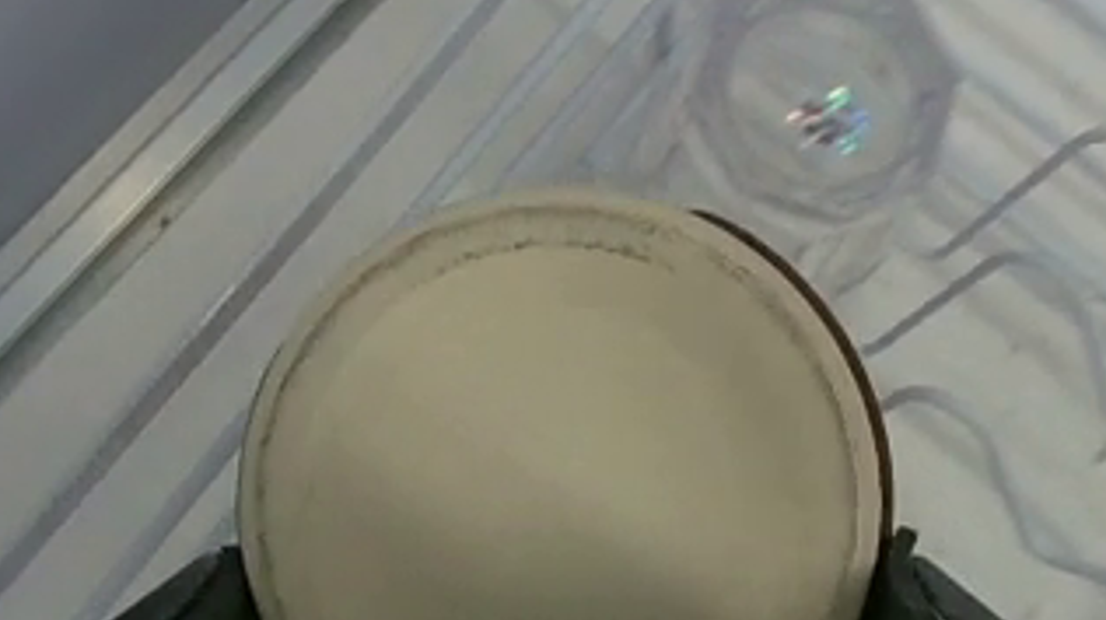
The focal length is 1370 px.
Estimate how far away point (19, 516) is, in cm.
30.2
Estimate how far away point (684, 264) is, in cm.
13.3
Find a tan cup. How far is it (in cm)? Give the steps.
Location: (561, 502)
Endpoints: (239, 513), (890, 513)
Size in pixels = 890 - 239 = 651 px
True size ≈ 6.3 cm
Distance from the camera = focal length * true size / size in pixels = 1370 * 6.3 / 651 = 13.3 cm
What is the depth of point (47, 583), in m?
0.300
